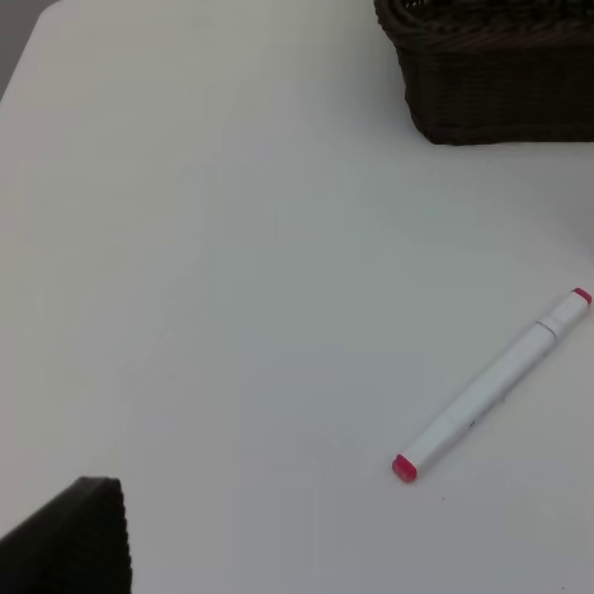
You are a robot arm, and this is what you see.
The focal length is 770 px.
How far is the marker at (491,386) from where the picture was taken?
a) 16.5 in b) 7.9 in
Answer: a) 16.5 in
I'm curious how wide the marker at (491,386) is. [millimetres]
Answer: 17 mm.
